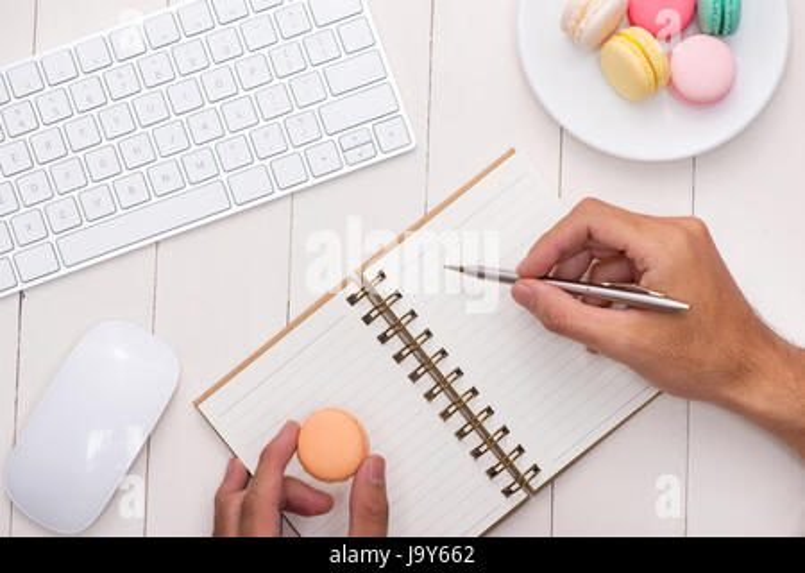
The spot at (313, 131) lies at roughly sixty-nine centimetres from the camera.
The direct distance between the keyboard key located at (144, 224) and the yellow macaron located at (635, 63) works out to twenty-seven centimetres.
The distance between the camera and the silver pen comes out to sixty-five centimetres.
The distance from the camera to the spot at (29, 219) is sixty-eight centimetres.
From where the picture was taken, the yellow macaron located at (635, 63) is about sixty-six centimetres away.
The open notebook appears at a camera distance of sixty-nine centimetres.
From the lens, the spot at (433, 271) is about seventy centimetres away.
